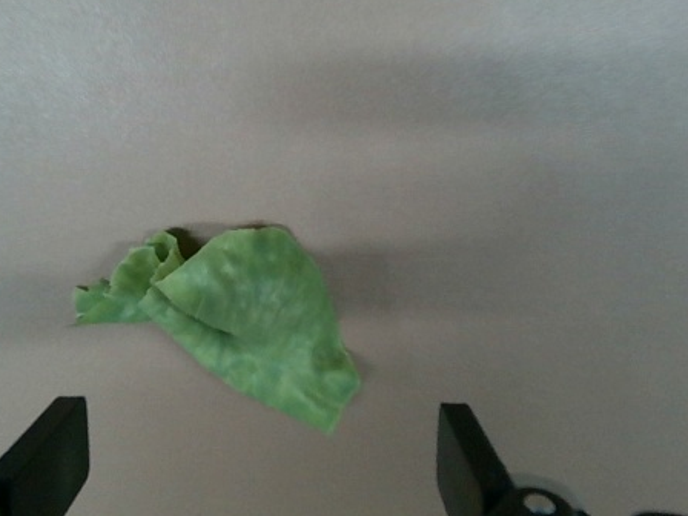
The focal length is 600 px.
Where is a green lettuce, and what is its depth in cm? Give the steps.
Location: (240, 320)
Endpoints: (205, 366), (265, 227)
Apparent size = sqrt((265 - 205)^2 + (366 - 227)^2) = 151 px
Physical size: about 6.6 cm
Depth = focal length * physical size / apparent size = 600 * 6.6 / 151 = 26.2 cm
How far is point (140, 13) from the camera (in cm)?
25.2
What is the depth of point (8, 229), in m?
0.27
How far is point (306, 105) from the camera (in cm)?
26.5
